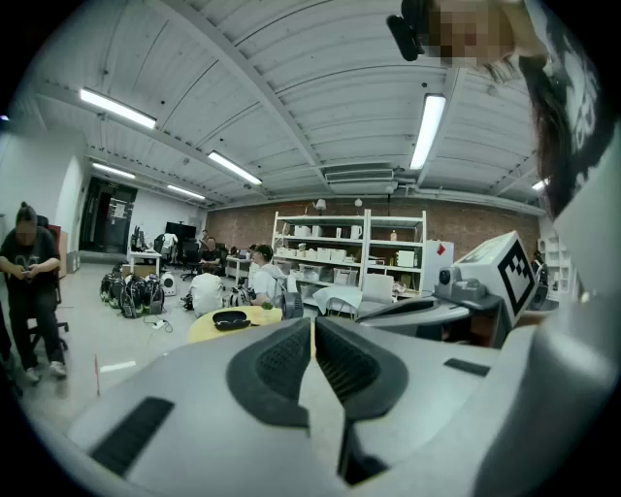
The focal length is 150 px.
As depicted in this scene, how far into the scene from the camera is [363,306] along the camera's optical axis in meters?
1.928

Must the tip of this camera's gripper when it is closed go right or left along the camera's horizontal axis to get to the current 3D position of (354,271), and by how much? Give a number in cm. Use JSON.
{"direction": "right", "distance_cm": 73.4}

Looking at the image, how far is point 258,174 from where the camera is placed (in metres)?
3.223

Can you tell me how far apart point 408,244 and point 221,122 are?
3485 mm

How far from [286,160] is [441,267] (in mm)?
3371

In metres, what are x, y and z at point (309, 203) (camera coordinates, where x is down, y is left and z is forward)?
(-1.110, 0.062, 3.637)

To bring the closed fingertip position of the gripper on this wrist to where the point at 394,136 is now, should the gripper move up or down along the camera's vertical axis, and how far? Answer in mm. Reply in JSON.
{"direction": "up", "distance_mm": 1646}

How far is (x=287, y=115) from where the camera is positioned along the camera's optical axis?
1.488 meters

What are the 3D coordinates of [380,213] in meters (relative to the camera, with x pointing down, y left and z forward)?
(-0.722, -1.476, 2.909)

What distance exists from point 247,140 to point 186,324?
2.941m

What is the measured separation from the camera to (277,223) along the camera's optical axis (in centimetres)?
380.2

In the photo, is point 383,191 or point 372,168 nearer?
point 372,168

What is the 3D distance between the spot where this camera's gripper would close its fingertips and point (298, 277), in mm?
2749

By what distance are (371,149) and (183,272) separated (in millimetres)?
5770

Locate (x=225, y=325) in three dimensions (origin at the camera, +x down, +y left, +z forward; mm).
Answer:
(339, 368, 532)

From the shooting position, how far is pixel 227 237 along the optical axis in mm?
4782

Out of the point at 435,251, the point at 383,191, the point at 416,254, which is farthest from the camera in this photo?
the point at 383,191

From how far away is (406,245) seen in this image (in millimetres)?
2171

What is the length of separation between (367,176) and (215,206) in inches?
212.58

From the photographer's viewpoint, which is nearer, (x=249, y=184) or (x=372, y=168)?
(x=372, y=168)

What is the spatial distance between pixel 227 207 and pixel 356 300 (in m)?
5.210

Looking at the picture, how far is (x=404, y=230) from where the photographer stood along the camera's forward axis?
8.900 feet

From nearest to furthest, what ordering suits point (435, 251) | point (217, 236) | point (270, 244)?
point (435, 251) < point (270, 244) < point (217, 236)

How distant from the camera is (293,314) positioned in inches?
23.93

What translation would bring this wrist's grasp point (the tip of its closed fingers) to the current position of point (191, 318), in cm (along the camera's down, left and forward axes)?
(96.7, 170.2, 149.6)

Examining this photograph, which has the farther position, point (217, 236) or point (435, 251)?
point (217, 236)

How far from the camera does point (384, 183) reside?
2.419 metres
